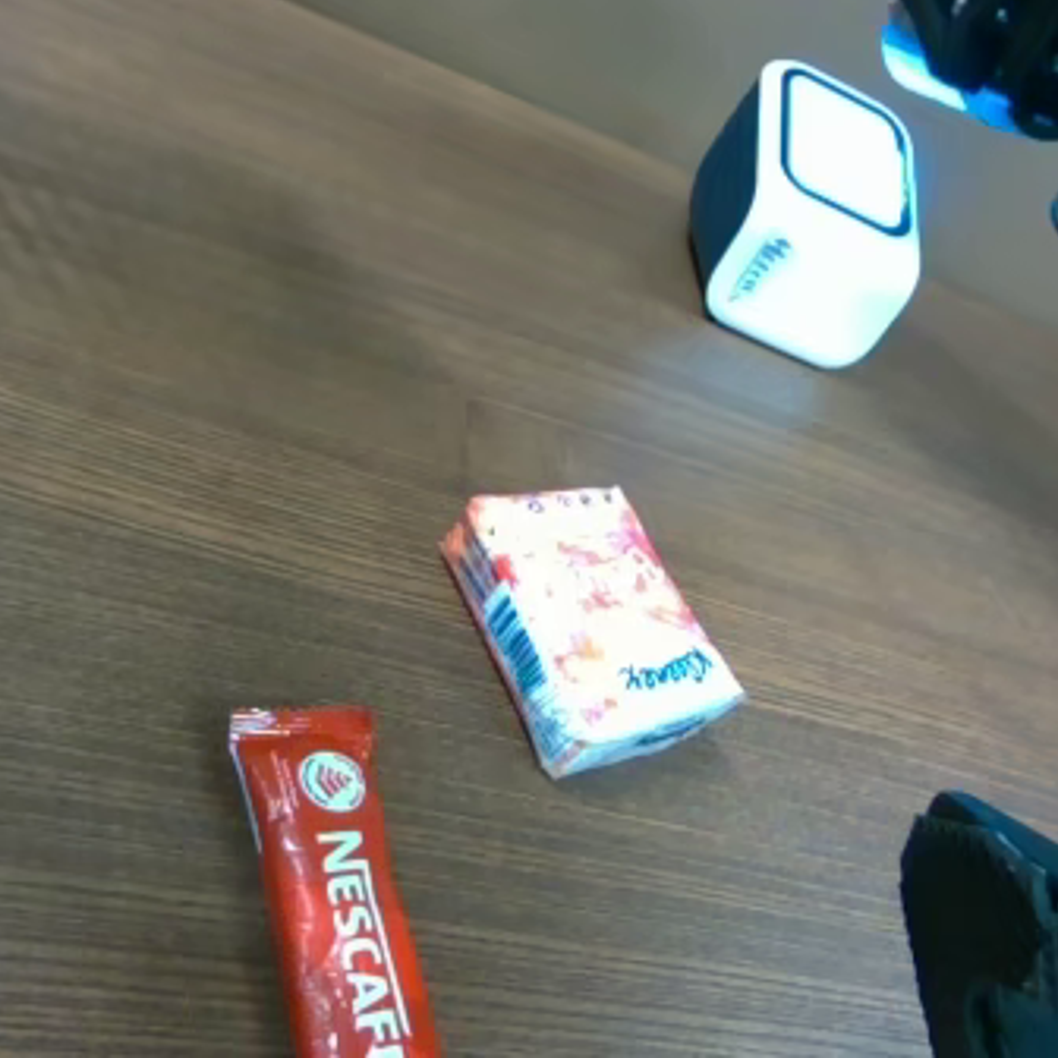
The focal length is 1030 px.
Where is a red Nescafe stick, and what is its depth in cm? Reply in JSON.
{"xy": [360, 1009], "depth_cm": 18.8}
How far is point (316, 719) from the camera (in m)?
0.228
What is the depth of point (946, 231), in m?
0.629
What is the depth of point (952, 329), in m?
0.597
